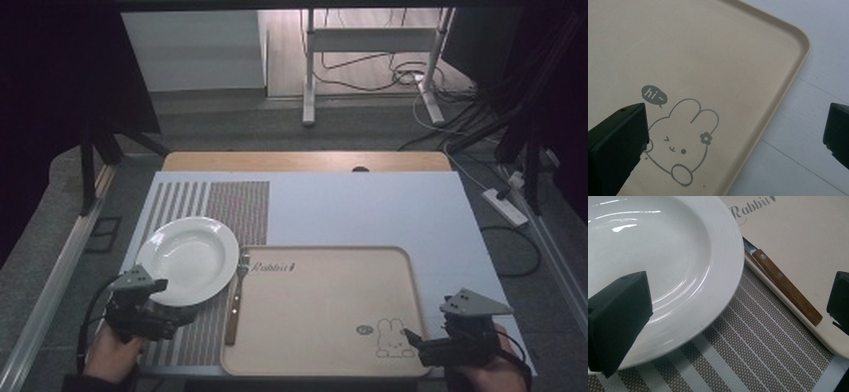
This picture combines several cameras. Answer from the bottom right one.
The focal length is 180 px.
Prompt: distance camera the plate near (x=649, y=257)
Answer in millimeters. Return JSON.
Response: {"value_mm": 175}

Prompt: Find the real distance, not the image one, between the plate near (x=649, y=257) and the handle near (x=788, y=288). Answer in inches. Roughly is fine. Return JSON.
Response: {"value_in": 6}

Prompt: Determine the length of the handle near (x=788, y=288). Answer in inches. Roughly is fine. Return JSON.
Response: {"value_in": 4}

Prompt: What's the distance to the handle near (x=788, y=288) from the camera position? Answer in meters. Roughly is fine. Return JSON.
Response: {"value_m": 0.18}

